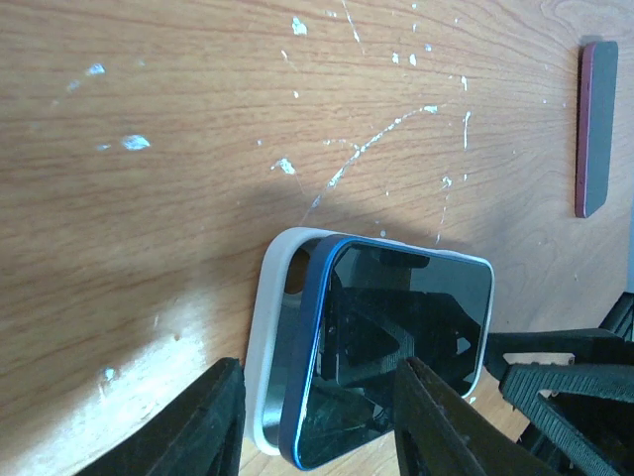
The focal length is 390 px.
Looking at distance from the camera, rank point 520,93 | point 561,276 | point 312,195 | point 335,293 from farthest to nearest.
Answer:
1. point 561,276
2. point 520,93
3. point 312,195
4. point 335,293

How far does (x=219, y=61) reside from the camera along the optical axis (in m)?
0.11

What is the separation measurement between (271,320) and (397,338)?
53 millimetres

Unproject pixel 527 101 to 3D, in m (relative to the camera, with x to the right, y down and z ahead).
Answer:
(0.141, -0.091, 0.254)

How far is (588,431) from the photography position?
193 millimetres

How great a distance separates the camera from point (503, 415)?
0.28 m

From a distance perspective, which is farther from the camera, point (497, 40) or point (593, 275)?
point (593, 275)

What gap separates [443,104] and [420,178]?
0.132 feet

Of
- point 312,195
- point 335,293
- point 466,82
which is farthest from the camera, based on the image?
point 466,82

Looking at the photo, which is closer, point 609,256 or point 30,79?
point 30,79

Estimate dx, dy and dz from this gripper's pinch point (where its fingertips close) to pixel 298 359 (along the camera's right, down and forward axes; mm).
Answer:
(-6, 1, 21)

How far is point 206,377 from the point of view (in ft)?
0.26

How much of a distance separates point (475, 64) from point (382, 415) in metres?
0.18

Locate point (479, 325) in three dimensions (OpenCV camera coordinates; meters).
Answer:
(0.087, 0.045, 0.202)

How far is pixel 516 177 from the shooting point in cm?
25.4

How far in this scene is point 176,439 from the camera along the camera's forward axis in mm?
57

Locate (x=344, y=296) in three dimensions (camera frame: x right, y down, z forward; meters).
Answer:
(0.010, 0.018, 0.122)

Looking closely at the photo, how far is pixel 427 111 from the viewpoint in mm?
180

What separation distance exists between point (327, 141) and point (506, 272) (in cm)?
18.1

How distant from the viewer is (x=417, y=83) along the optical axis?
173 mm

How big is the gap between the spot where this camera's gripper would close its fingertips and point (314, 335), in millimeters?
21

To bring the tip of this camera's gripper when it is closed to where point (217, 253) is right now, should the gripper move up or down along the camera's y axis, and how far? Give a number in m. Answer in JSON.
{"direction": "up", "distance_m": 0.031}

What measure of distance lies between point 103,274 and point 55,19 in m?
0.06

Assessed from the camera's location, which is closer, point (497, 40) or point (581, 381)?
point (581, 381)

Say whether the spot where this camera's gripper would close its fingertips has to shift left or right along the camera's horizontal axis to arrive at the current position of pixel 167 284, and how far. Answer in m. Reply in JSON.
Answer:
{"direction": "left", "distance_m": 0.042}

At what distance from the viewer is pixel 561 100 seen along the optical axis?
295 mm
